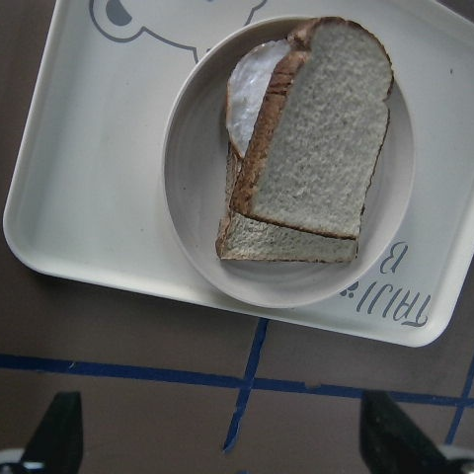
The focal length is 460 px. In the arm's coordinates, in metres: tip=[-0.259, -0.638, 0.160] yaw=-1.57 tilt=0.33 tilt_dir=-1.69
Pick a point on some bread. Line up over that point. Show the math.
Bread: at (318, 149)
Spot straight below the gripper: (125, 292)
Error right in the image ≈ 0.117 m
Error up in the image ≈ 0.091 m
Image right, in the arm's axes = (cos(yaw), sin(yaw)) = (cos(-1.57), sin(-1.57)) = (0.001, -1.000)
Image up, in the arm's axes = (-sin(yaw), cos(yaw)) = (1.000, 0.001)
Move = error right × image right + error up × image up = 0.117 × (0.001, -1.000) + 0.091 × (1.000, 0.001) = (0.091, -0.117) m
Target = tip + move = (-0.259, -0.638) + (0.091, -0.117) = (-0.168, -0.755) m
Length of the move = √(0.091² + (-0.117)²) = 0.148 m
Lined up to begin with (within 0.02 m)? 0.148 ≥ 0.02, so no
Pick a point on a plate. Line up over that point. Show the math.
Plate: at (189, 217)
Spot straight below the gripper: (125, 292)
Error right in the image ≈ 0.049 m
Error up in the image ≈ 0.047 m
Image right, in the arm's axes = (cos(yaw), sin(yaw)) = (cos(-1.57), sin(-1.57)) = (0.001, -1.000)
Image up, in the arm's axes = (-sin(yaw), cos(yaw)) = (1.000, 0.001)
Move = error right × image right + error up × image up = 0.049 × (0.001, -1.000) + 0.047 × (1.000, 0.001) = (0.047, -0.049) m
Target = tip + move = (-0.259, -0.638) + (0.047, -0.049) = (-0.212, -0.687) m
Length of the move = √(0.047² + (-0.049)²) = 0.068 m
Lined up to begin with (within 0.02 m)? 0.068 ≥ 0.02, so no
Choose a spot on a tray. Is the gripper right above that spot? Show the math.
Tray: at (80, 189)
Spot straight below the gripper: (125, 292)
Error right in the image ≈ -0.024 m
Error up in the image ≈ 0.070 m
Image right, in the arm's axes = (cos(yaw), sin(yaw)) = (cos(-1.57), sin(-1.57)) = (0.001, -1.000)
Image up, in the arm's axes = (-sin(yaw), cos(yaw)) = (1.000, 0.001)
Move = error right × image right + error up × image up = -0.024 × (0.001, -1.000) + 0.070 × (1.000, 0.001) = (0.070, 0.024) m
Target = tip + move = (-0.259, -0.638) + (0.070, 0.024) = (-0.189, -0.614) m
Length of the move = √(0.070² + 0.024²) = 0.074 m
Lined up (within 0.02 m)? 0.074 ≥ 0.02, so no
